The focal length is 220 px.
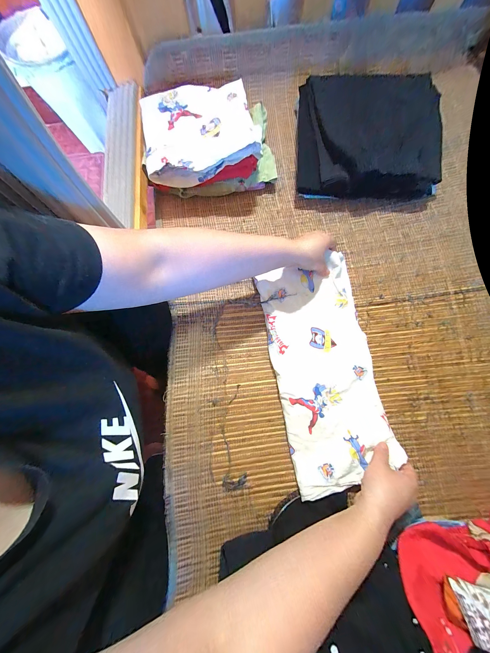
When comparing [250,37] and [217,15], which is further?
[217,15]

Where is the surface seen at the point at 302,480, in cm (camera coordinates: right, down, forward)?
(9.2, 24.8, 34.6)

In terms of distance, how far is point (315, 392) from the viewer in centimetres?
37.8

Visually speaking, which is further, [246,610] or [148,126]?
[148,126]

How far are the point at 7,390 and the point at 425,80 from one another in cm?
78.0

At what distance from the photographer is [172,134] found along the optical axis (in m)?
0.387

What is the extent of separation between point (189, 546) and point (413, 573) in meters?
0.322

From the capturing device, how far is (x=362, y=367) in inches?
14.99

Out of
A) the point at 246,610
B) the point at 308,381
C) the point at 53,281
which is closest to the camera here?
the point at 53,281

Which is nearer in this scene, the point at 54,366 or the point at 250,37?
the point at 54,366

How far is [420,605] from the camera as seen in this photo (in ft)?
0.890

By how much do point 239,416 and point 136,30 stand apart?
1.031 m

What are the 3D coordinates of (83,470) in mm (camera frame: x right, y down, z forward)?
(-149, 133, 199)

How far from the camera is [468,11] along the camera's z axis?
43.5 cm

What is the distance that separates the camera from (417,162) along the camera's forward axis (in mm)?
387

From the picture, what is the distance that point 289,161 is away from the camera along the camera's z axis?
0.474 m

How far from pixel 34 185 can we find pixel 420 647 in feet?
1.983

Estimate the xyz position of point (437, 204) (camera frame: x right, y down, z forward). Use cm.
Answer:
(39.3, -24.9, 44.0)

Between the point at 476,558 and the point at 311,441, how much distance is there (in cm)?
25.0

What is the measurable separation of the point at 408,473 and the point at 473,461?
0.158 m

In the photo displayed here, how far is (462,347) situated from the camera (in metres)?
0.383

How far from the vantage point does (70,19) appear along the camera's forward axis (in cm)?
35.5

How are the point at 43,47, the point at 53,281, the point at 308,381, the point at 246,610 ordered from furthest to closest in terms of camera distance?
the point at 43,47, the point at 308,381, the point at 246,610, the point at 53,281
